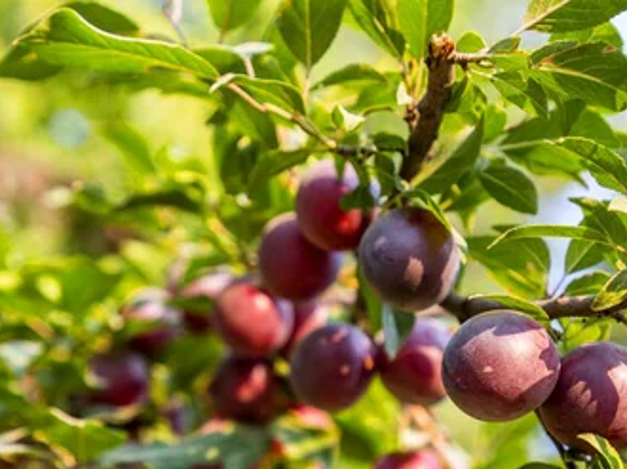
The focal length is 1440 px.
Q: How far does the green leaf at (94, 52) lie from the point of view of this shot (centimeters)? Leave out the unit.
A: 44.9
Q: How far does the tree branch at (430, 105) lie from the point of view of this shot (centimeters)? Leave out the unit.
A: 43.2
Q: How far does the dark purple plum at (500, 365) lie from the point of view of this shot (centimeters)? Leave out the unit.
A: 39.0
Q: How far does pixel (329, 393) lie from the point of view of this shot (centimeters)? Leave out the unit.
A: 51.5
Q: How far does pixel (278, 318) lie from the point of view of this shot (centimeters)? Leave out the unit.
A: 55.6
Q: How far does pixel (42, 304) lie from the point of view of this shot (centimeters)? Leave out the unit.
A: 60.3
